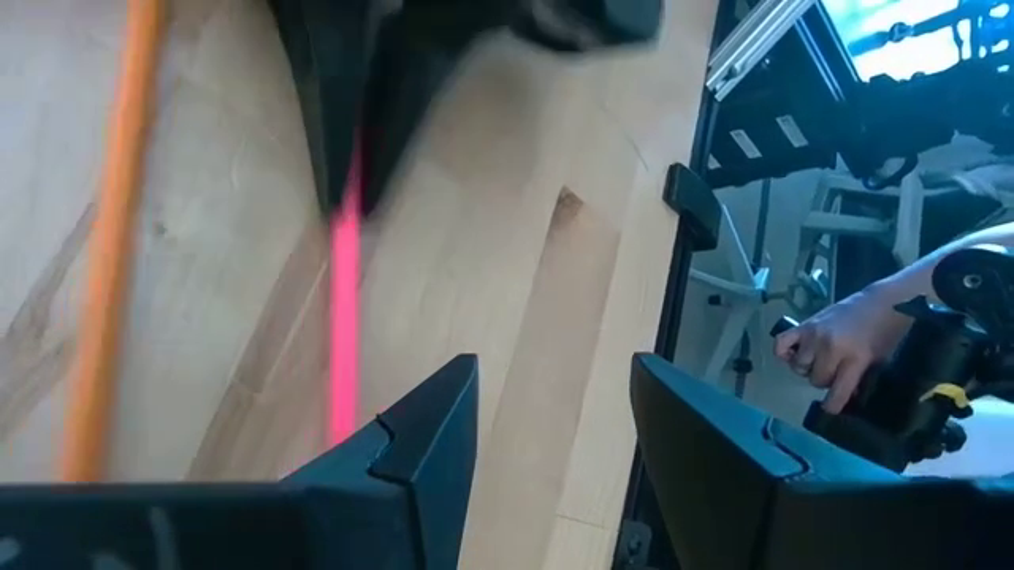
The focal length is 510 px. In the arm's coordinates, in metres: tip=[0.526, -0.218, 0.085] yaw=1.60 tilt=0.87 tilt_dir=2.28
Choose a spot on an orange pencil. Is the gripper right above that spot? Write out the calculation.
Orange pencil: pixel (111, 244)
Going straight down, the gripper lands at: (376, 376)
Offset right in the picture ≈ -0.073 m
Offset up in the picture ≈ 0.033 m
Picture right, in the arm's axes = (cos(yaw), sin(yaw)) = (cos(1.60), sin(1.60)) = (-0.029, 1.000)
Picture up, in the arm's axes = (-sin(yaw), cos(yaw)) = (-1.000, -0.029)
Move = offset right × picture right + offset up × picture up = -0.073 × (-0.029, 1.000) + 0.033 × (-1.000, -0.029) = (-0.031, -0.074) m
New position = tip + move = (0.526, -0.218) + (-0.031, -0.074) = (0.495, -0.292) m
Distance to move = √((-0.031)² + (-0.074)²) = 0.080 m
Lined up (within 0.02 m)? 0.080 ≥ 0.02, so no
